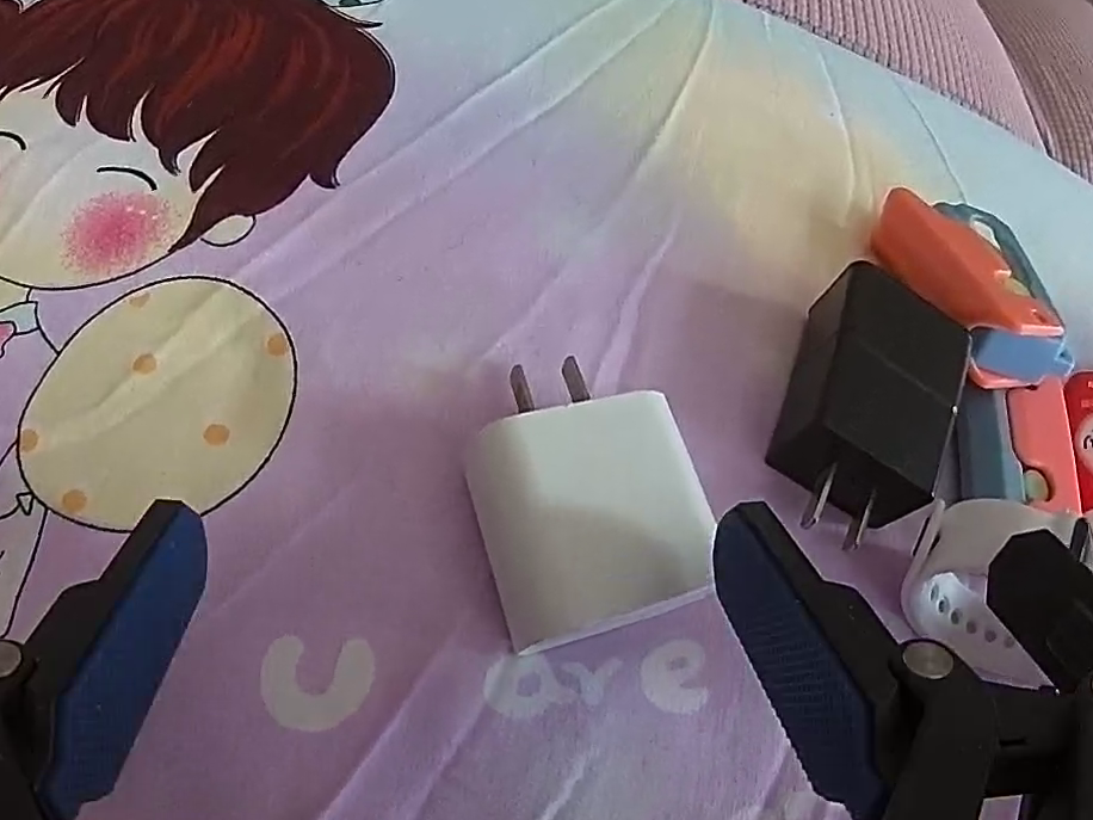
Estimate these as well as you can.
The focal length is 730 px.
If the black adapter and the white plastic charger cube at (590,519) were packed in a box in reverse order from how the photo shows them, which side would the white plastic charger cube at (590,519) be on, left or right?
Right
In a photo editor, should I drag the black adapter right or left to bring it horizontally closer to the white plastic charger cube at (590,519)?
Left
